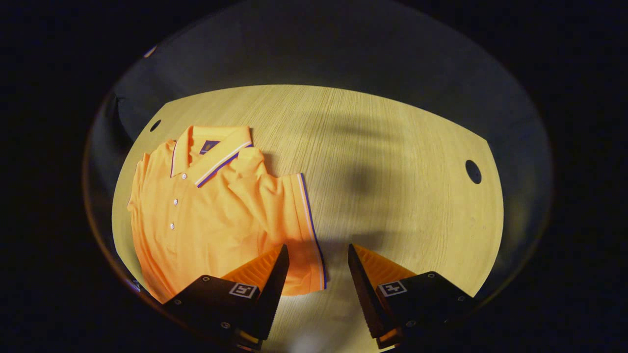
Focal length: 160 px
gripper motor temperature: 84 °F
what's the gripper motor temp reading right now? The gripper motor temperature reads 84 °F.
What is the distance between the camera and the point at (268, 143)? ~8.8 inches
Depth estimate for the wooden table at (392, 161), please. ~8.1 inches
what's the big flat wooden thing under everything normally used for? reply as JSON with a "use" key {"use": "holding things up on a flat surface for work or meals"}
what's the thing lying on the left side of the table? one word Shirt
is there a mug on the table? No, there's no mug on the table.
